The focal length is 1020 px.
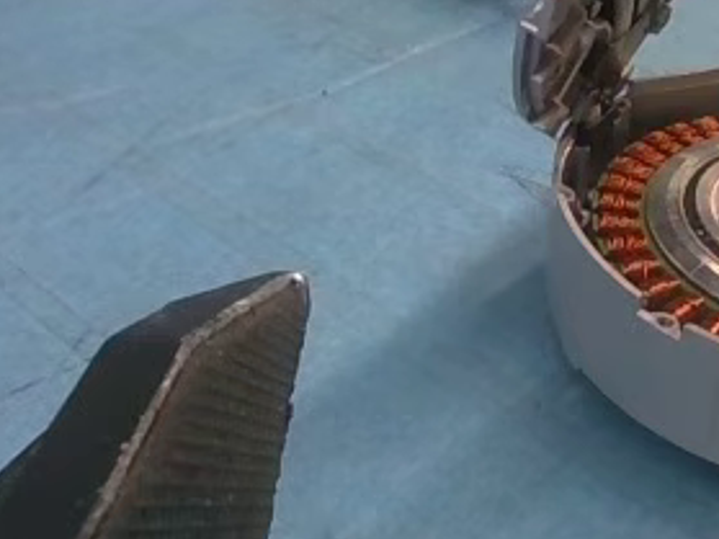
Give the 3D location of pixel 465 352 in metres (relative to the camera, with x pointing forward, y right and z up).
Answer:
(0.184, 0.020, -0.015)

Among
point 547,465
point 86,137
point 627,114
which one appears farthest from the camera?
point 86,137

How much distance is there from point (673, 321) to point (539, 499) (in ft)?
0.119

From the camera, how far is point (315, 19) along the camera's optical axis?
11.28 inches

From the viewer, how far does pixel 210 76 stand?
26.3 centimetres

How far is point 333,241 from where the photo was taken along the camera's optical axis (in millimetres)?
210

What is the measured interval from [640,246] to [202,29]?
16.0cm

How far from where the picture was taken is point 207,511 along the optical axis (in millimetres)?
83

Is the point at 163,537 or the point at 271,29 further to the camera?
the point at 271,29

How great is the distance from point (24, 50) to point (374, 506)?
0.173m

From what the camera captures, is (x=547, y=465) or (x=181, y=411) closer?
(x=181, y=411)

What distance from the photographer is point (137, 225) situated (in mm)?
218

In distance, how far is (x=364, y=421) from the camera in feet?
0.571

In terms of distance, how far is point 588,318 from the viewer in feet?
0.524

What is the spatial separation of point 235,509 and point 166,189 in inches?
5.70

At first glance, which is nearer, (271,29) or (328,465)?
(328,465)

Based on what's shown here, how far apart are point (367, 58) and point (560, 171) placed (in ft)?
0.355

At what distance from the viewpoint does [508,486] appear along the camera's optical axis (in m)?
0.161

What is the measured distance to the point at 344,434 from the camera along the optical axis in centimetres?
17.2

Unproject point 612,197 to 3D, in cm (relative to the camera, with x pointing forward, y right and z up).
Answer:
(17.6, 4.5, 1.3)

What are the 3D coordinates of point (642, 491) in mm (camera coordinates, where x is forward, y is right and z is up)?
(158, 45, -35)

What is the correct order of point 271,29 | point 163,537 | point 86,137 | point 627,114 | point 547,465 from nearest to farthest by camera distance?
point 163,537, point 547,465, point 627,114, point 86,137, point 271,29

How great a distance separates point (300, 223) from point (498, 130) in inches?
2.21
